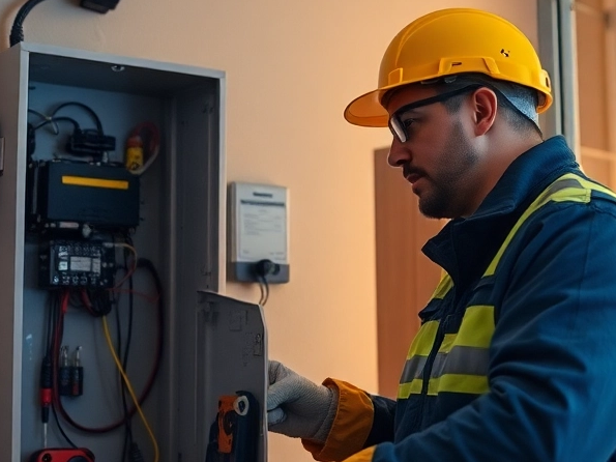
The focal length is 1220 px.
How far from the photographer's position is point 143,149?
2.93m

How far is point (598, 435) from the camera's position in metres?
1.49

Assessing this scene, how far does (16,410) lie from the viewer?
244cm

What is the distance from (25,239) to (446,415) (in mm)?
1291

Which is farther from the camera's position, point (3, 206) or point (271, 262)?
point (271, 262)

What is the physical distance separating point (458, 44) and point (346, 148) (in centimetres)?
142

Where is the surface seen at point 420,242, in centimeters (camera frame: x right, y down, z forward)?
(30, 3, 326)

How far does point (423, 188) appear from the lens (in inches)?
79.8

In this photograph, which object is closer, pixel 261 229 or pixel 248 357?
pixel 248 357

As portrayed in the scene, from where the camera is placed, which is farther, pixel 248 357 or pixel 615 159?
pixel 615 159

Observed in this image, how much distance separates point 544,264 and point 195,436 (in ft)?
4.59

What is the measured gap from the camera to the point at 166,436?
2.90m

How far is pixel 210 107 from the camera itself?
2861 millimetres

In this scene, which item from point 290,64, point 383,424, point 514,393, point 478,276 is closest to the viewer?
point 514,393

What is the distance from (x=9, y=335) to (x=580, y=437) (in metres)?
1.37

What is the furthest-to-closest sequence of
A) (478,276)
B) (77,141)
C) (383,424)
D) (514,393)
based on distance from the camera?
(77,141) → (383,424) → (478,276) → (514,393)

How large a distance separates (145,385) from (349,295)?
2.32 ft

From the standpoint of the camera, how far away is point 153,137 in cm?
295

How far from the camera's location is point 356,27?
3.48m

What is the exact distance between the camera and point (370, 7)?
352cm

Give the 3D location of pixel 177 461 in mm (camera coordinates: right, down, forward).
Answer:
(-305, 540, 2867)

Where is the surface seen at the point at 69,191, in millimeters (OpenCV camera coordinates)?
(-513, -85, 2677)

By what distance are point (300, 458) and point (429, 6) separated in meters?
1.42
